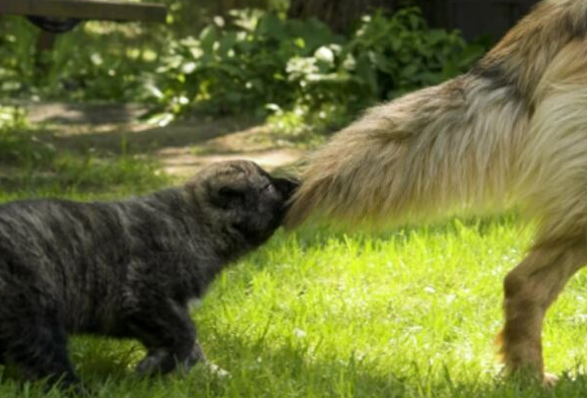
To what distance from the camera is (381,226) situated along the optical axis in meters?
7.95

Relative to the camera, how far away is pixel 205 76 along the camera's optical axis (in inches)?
789

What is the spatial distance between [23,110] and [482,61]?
12130 millimetres

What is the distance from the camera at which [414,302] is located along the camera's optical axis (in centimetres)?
924

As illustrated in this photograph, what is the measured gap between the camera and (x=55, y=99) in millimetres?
22867

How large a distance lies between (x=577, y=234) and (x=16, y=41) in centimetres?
1903

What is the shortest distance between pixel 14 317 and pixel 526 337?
5.54 feet

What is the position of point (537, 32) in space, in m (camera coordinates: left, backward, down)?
(-0.78, -8.18, -0.54)

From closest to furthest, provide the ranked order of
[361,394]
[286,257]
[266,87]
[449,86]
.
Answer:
[361,394] → [449,86] → [286,257] → [266,87]

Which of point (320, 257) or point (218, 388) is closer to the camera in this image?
point (218, 388)

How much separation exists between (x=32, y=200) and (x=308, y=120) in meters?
10.9

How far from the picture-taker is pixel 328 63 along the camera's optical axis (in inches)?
738

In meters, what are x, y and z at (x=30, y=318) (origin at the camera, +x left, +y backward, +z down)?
(0.70, -6.72, 0.32)

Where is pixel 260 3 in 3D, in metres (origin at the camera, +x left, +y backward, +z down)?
(0.43, -32.87, -2.53)

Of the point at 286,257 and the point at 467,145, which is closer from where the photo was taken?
the point at 467,145

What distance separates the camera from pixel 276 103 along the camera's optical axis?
19.0m

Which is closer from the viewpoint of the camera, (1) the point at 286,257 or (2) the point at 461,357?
(2) the point at 461,357

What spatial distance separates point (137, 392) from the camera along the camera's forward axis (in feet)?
22.8

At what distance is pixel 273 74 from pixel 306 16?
1680mm

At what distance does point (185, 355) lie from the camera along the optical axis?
7.35 m

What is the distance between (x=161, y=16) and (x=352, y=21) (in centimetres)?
609

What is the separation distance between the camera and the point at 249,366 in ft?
24.6

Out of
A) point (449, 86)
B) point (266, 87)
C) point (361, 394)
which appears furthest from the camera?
point (266, 87)
